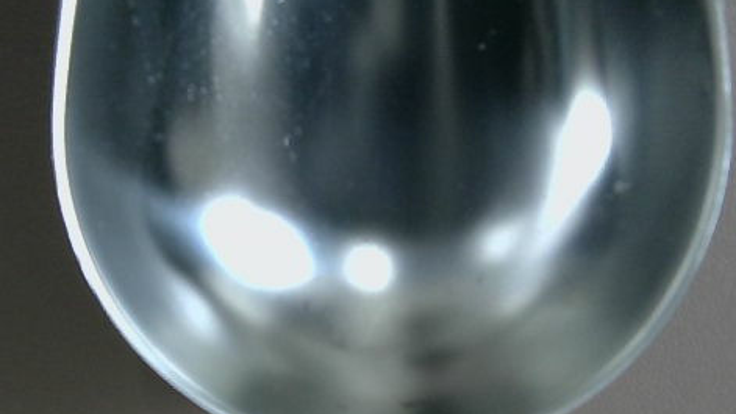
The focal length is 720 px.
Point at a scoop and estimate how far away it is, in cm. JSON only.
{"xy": [391, 183], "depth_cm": 12.6}
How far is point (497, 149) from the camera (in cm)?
12.4
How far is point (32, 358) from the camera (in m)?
0.170
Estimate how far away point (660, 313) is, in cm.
11.2
